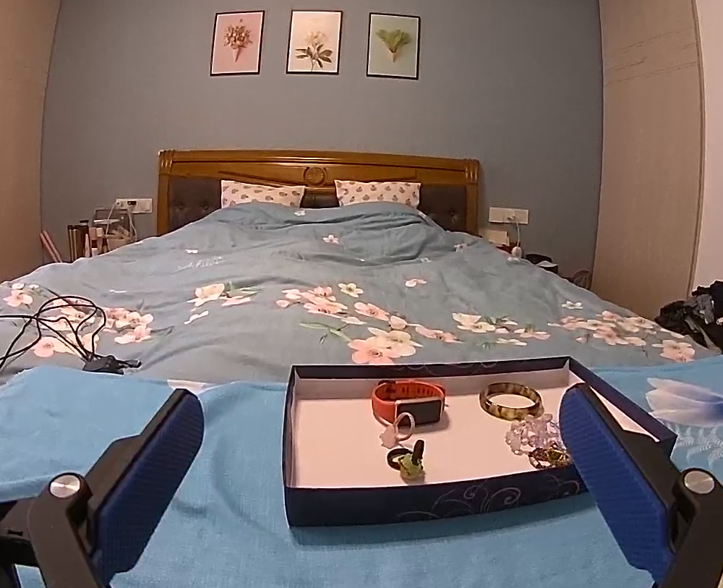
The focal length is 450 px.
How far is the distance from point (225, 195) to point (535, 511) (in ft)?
7.292

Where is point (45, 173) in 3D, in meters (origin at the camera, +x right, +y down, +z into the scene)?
(-2.071, -0.739, 2.282)

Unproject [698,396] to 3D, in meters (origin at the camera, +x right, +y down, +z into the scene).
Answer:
(0.379, 0.125, 0.391)

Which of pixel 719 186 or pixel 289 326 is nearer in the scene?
pixel 289 326

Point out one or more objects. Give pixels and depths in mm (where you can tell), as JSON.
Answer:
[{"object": "dark blue tray", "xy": [434, 504], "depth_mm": 255}, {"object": "green-gold bangle", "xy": [510, 401]}, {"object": "black-and-green ring", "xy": [406, 461]}, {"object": "orange watch", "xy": [408, 401]}, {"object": "black cable", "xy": [6, 341]}, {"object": "clear bead bracelet", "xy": [528, 433]}]

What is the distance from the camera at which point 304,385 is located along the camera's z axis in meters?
0.420

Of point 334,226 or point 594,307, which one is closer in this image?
point 594,307

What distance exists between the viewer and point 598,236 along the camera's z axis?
255.7cm

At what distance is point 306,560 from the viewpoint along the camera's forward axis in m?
0.221

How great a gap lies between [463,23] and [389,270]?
5.792 ft

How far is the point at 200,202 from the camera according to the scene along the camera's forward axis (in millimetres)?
2289

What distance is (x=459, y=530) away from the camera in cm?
24.9

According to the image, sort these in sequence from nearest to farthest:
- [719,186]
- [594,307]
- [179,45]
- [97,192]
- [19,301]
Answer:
[19,301] < [594,307] < [719,186] < [179,45] < [97,192]

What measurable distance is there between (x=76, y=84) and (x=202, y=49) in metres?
0.888

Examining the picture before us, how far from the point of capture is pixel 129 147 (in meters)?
2.293

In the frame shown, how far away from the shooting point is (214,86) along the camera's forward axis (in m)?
2.245

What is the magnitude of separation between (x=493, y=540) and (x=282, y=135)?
7.872 feet

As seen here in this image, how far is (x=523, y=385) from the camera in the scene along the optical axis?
430 millimetres
